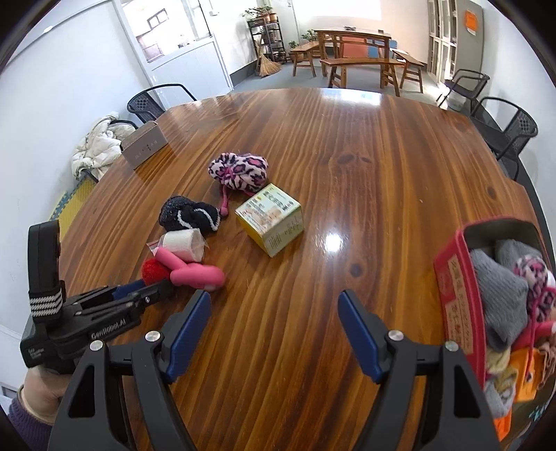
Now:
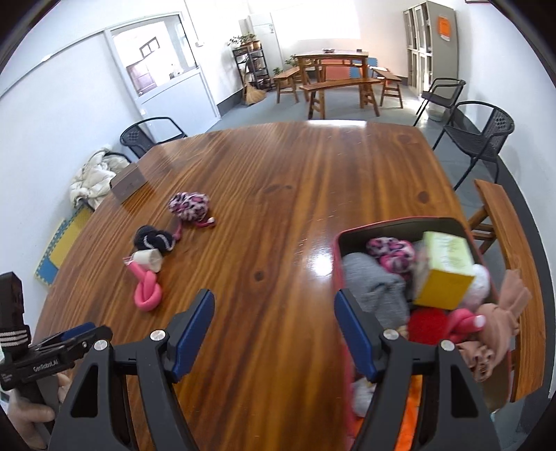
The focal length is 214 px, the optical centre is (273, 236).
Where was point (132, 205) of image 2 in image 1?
[148, 171]
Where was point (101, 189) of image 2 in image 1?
[106, 158]
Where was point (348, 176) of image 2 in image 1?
[424, 156]
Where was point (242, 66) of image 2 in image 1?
[257, 37]
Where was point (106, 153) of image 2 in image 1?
[112, 121]
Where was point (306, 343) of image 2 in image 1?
hidden
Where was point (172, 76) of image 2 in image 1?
[182, 46]
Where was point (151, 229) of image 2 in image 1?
[186, 201]
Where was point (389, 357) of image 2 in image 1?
on the gripper
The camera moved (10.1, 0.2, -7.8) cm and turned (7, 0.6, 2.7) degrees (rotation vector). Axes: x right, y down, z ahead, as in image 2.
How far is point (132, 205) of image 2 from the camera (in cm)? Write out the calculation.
Match in image 1: (148, 171)
Lens distortion: too large to triangulate
Estimated depth ≈ 47.3 cm
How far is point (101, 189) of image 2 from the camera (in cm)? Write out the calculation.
Match in image 1: (106, 158)
Lens distortion: too large to triangulate
Estimated depth ≈ 113.4 cm
